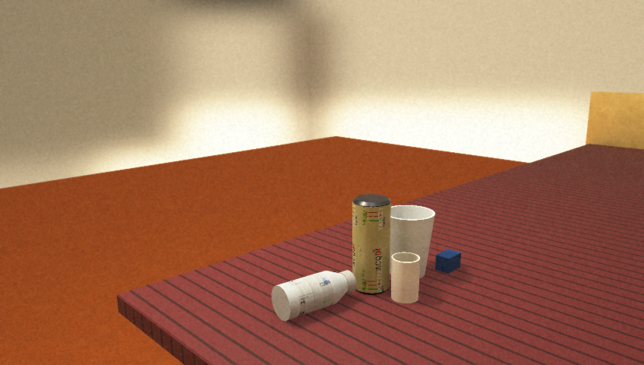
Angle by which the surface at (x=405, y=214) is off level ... 83°
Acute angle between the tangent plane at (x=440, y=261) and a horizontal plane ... 90°
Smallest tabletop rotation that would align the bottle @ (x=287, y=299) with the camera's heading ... 54°
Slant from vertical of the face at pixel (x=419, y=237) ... 7°
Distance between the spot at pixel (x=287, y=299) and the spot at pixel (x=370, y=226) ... 15.0 centimeters
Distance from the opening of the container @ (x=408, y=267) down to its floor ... 5.2 centimeters
